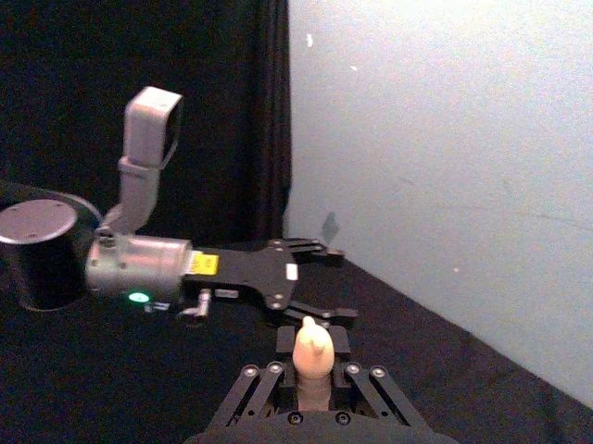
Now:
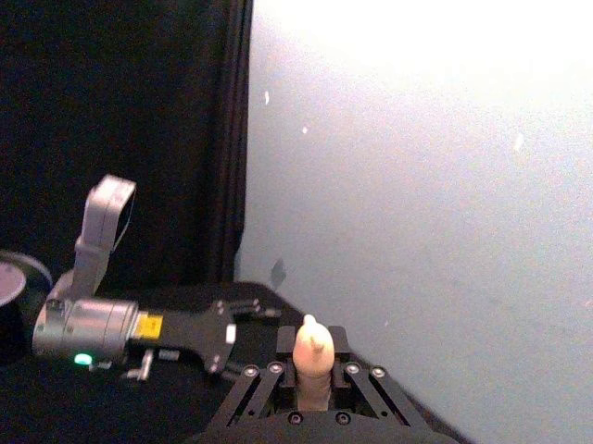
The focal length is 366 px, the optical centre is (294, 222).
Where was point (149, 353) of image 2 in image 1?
[206, 292]
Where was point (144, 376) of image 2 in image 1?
[202, 314]
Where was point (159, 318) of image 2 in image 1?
[215, 256]
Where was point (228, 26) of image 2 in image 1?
out of view
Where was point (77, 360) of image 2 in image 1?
[132, 297]
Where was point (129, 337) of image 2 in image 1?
[184, 275]
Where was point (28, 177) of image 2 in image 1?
[77, 138]
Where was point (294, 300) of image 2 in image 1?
[349, 253]
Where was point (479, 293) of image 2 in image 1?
[578, 226]
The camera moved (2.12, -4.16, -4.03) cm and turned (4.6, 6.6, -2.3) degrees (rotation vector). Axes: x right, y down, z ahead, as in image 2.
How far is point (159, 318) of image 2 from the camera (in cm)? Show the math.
Same point in image 1: (215, 256)
Lens distortion: small
With the camera's turn undone = (215, 256) rotated by (-4.6, -6.6, 2.3) degrees = (166, 283)
Parallax in y = 283 - 318 = -35 px
Pixels from centre = 283 - 222 = 61 px
Depth = (focal length * move down - pixels from centre * move ahead) / parallax = (366 * (-4.16) - 61 * (-4.03)) / (-35) = (-1522.56 - (-245.83)) / (-35) = -1276.73 / (-35) = 36.5 cm
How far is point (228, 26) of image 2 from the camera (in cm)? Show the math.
Same point in image 1: out of view, so can't triangulate
Depth ~ 91.4 cm
